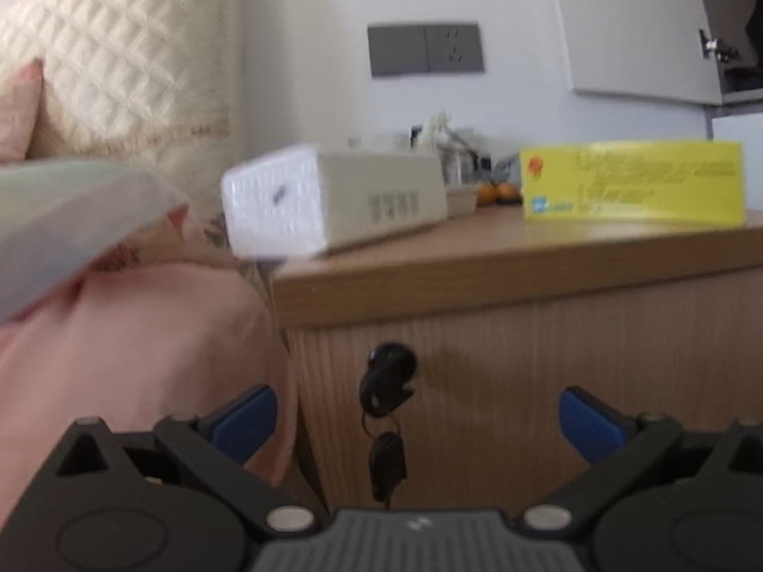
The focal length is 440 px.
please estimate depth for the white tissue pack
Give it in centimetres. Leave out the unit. 22.1
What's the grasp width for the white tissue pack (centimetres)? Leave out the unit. 5.0
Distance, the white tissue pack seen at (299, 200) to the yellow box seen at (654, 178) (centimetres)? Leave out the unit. 21.8
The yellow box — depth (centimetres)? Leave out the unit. 24.8
